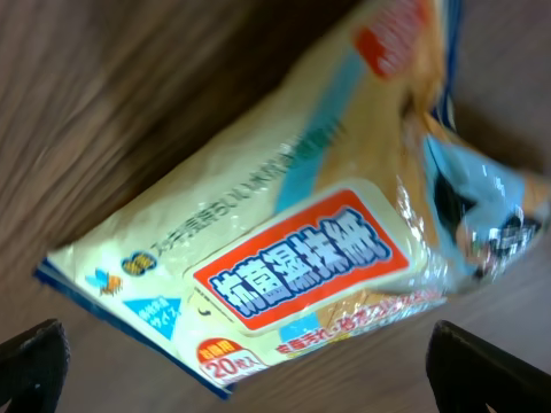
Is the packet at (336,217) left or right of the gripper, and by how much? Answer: It's 3.2 cm right.
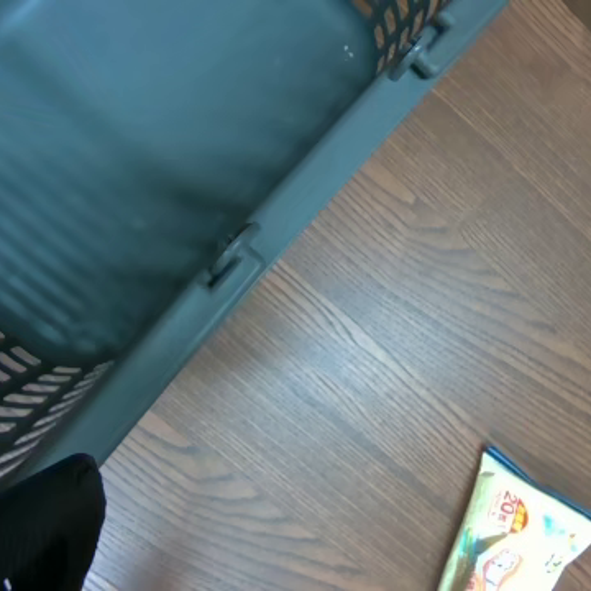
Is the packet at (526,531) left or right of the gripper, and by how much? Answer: It's 13.7 cm right.
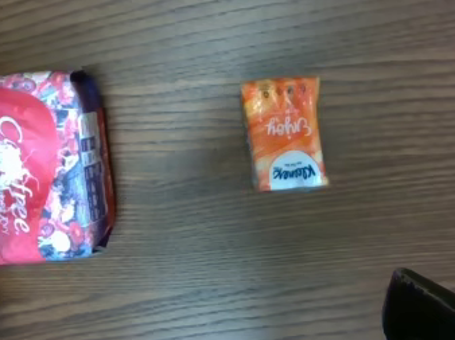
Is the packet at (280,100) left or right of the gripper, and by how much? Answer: It's 7.1 cm right.
